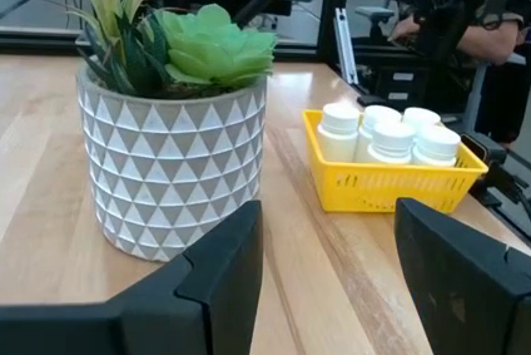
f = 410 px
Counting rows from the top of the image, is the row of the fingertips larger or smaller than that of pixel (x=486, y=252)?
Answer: Smaller
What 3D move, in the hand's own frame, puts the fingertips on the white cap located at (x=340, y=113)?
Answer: Right 0.037 metres / down 0.052 metres / forward 0.276 metres
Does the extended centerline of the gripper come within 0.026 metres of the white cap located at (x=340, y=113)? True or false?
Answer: False
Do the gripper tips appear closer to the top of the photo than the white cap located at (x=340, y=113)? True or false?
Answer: False
